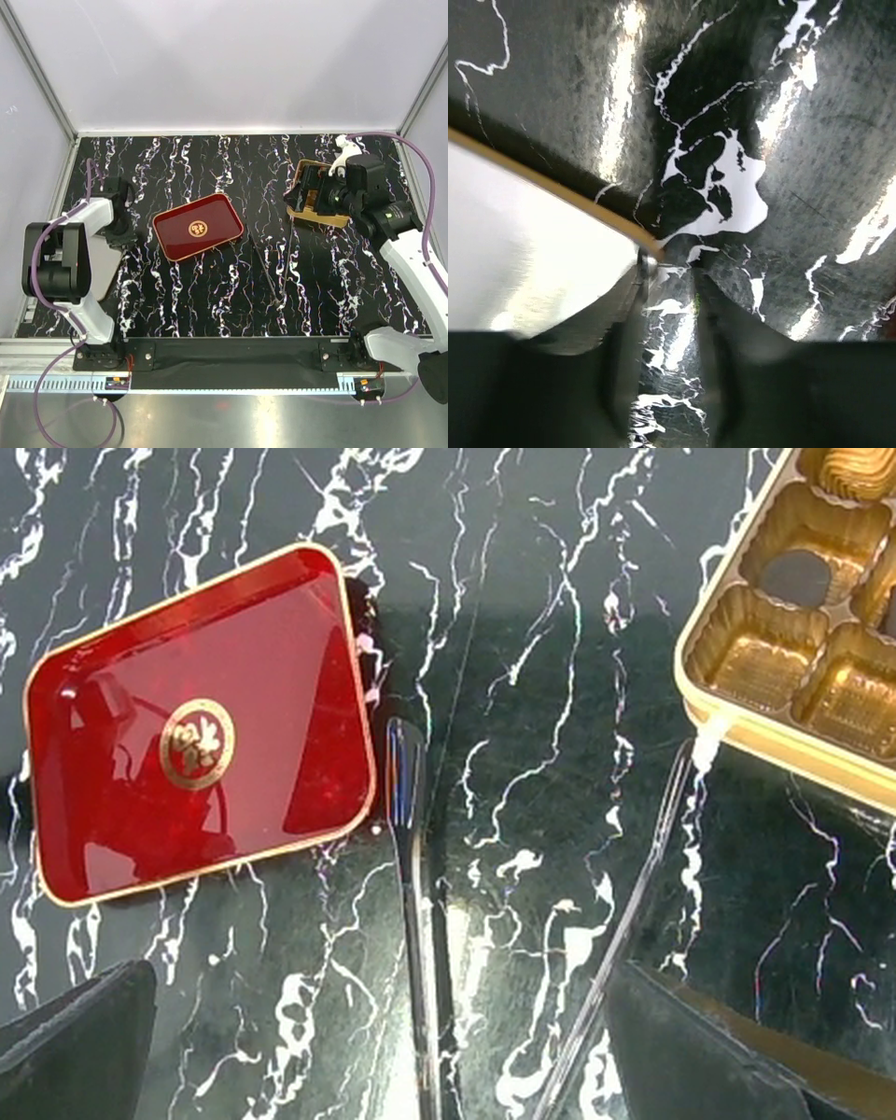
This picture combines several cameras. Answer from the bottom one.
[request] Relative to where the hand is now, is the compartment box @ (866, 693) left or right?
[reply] right
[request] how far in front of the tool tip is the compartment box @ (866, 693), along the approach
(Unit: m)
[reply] 0.181
